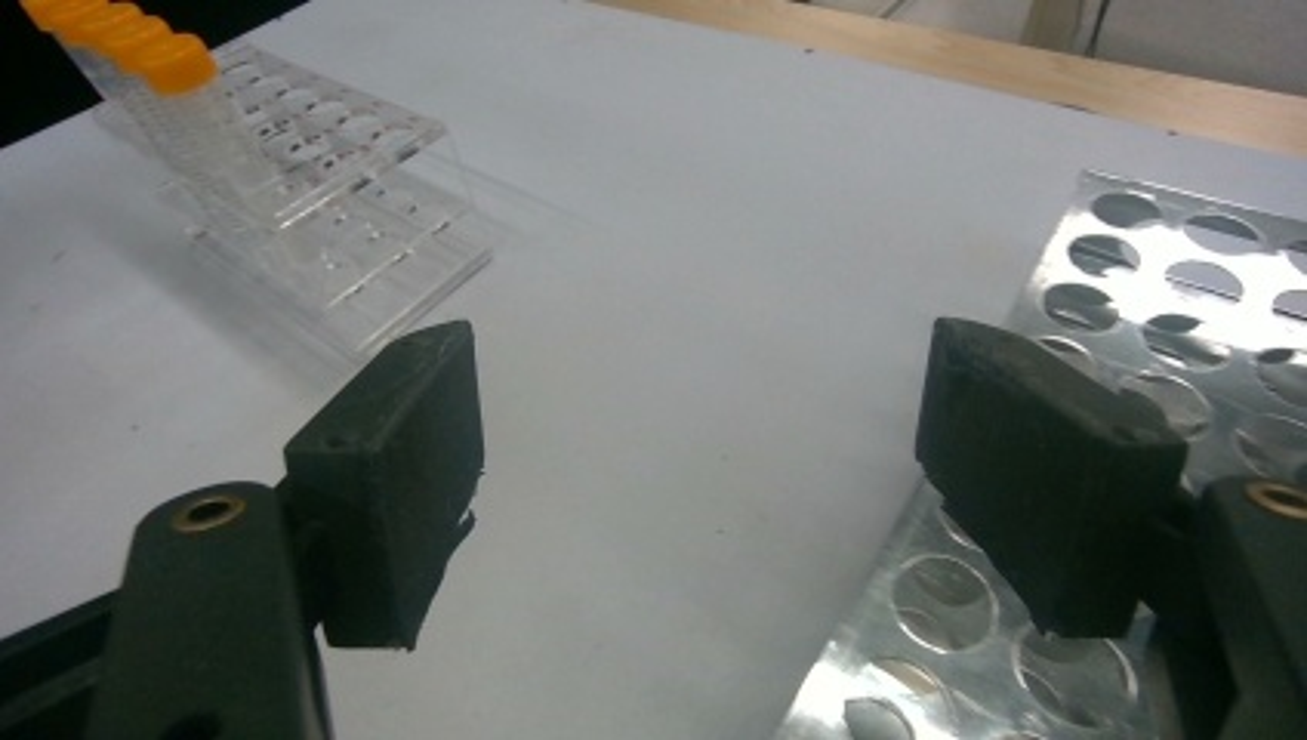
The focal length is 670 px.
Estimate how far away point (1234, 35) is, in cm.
166.9
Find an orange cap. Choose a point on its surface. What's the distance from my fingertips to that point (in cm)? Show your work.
Where the fingertips would meet: pixel (705, 409), depth ≈ 11.2 cm
Orange cap: pixel (174, 63), depth ≈ 21.2 cm
Forward = object depth - fingertip depth = 21.2 - 11.2 = 10.0 cm
Right of the fingertips ≈ -16.1 cm
Down from the fingertips ≈ -10.4 cm
Total distance = sqrt(forward^2 + right^2 + down^2) = sqrt(10.0^2 + (-16.1)^2 + (-10.4)^2) = 21.6 cm
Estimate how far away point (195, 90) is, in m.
0.230
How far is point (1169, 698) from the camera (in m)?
0.066
